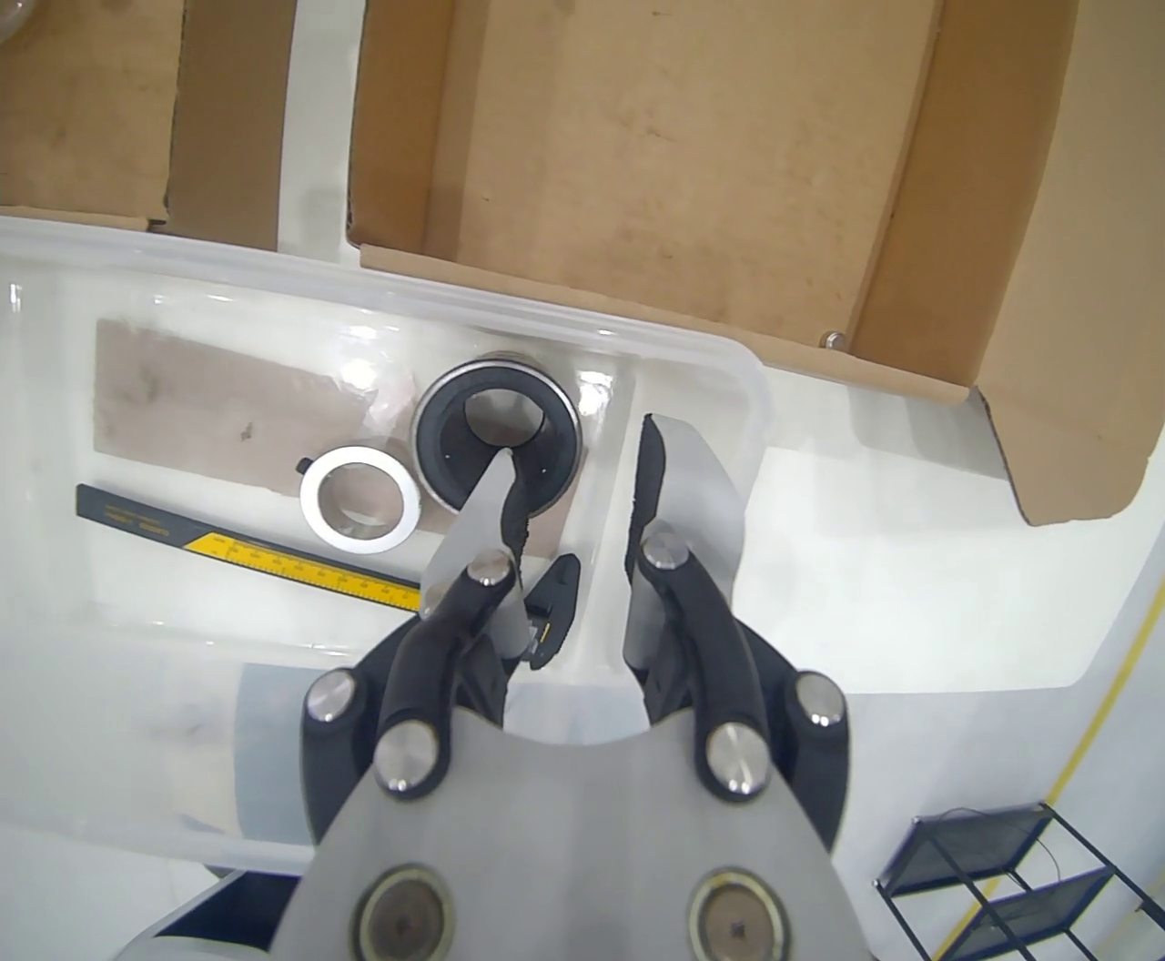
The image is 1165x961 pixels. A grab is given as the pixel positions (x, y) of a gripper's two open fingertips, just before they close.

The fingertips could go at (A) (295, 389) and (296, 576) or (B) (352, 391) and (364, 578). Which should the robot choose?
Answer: B

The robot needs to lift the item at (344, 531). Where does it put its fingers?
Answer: [[320, 434], [414, 545]]

